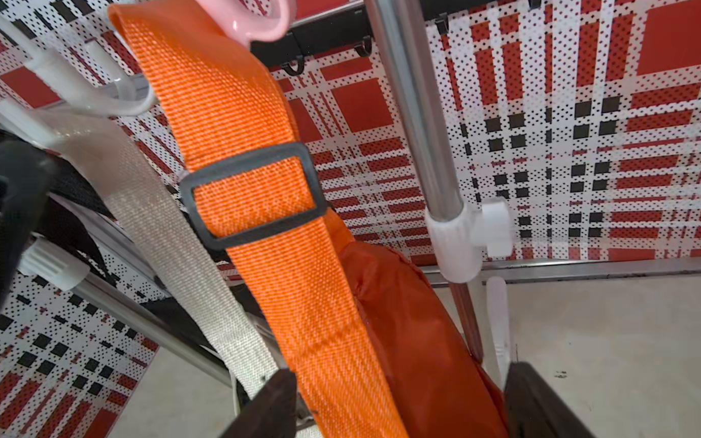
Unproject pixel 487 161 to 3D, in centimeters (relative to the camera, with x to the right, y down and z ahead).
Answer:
(20.9, -8.1, 48.8)

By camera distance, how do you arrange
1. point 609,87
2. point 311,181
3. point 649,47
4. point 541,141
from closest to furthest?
1. point 311,181
2. point 649,47
3. point 609,87
4. point 541,141

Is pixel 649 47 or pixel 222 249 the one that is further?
pixel 649 47

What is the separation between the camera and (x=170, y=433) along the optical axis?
0.680m

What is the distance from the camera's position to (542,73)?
1.213ft

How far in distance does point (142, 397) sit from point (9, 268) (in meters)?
0.768

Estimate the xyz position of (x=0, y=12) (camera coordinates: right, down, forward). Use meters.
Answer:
(-0.434, -0.244, 0.486)

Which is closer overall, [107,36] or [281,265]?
[281,265]

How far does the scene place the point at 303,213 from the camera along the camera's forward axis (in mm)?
144

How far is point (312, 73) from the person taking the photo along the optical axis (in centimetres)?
44.6

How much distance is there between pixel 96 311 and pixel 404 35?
904 mm

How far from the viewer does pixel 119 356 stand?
837 mm

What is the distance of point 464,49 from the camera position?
14.76 inches

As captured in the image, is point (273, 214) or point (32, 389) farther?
point (32, 389)

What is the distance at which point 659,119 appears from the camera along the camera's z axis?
368 millimetres

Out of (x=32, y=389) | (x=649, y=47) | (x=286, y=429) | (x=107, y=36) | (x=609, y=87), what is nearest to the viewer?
(x=286, y=429)

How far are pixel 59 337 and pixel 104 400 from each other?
158 millimetres

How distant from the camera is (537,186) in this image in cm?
49.6

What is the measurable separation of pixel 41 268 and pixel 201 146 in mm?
337

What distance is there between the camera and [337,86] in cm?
45.2

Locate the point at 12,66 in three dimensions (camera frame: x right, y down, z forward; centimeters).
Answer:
(-47.2, -20.4, 54.8)

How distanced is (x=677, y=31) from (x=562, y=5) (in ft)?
0.402

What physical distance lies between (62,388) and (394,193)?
72.1cm
